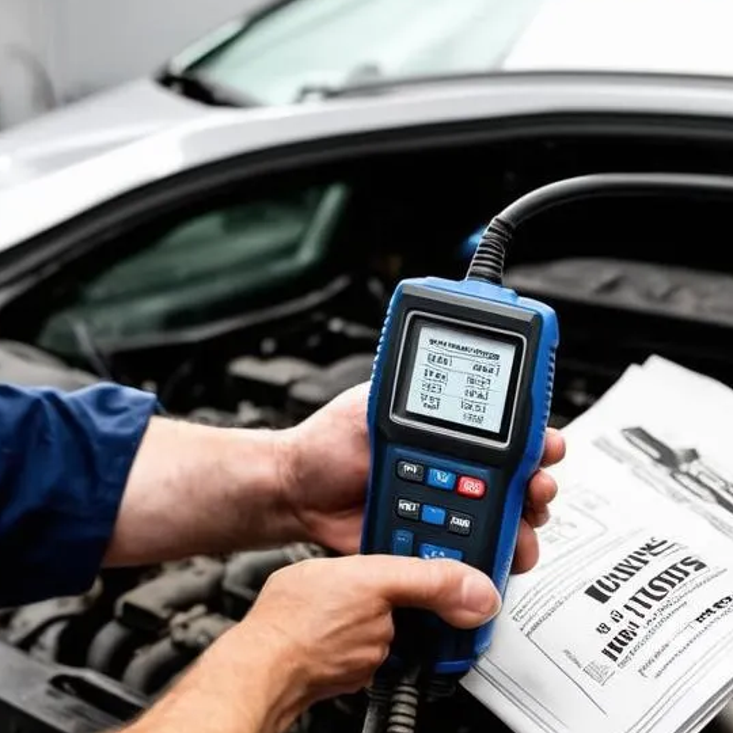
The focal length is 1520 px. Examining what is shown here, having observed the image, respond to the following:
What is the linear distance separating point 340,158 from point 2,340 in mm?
422

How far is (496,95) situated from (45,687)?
0.76 meters

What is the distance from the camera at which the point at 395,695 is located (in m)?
0.99

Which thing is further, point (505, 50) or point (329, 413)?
point (505, 50)

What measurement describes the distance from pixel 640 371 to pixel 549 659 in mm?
396

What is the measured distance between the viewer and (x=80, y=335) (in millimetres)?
1759

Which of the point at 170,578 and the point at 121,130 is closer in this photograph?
the point at 170,578

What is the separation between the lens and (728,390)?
135cm

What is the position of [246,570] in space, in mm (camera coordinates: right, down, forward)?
(-101, 171, 1274)

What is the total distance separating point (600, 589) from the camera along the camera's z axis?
1093 mm

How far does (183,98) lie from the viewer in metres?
2.10

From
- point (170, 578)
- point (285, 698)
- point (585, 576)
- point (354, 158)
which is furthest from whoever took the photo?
point (354, 158)

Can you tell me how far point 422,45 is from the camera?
197cm

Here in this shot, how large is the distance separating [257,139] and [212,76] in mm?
551

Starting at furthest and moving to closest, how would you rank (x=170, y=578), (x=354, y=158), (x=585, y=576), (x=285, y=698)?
1. (x=354, y=158)
2. (x=170, y=578)
3. (x=585, y=576)
4. (x=285, y=698)

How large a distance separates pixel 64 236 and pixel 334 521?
695mm

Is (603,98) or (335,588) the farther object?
(603,98)

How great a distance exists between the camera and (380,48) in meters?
2.06

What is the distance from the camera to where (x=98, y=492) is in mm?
1138

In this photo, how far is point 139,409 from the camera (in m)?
1.19

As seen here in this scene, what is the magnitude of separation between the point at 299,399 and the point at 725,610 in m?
0.55

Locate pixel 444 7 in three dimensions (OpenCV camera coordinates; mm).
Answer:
(106, -486, 2049)

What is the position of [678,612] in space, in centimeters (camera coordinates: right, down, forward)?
(21, 17, 107)
